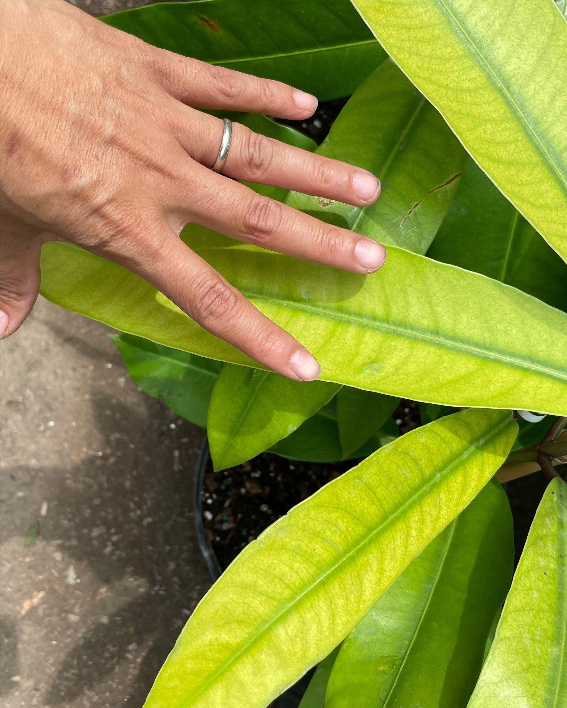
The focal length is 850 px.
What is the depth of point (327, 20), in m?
0.370
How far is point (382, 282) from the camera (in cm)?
30.7
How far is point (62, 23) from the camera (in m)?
0.297
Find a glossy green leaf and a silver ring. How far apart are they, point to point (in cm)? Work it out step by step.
Glossy green leaf: pixel (407, 180), depth ≈ 33.4 cm
Silver ring: pixel (224, 145), depth ≈ 32.7 cm
Difference in the image plane ≈ 7.2 cm
Depth difference = 33.4 - 32.7 = 0.7 cm
Distance = √(difference in the image plane² + depth difference²) = √(7.2² + 0.7²) = 7.2 cm
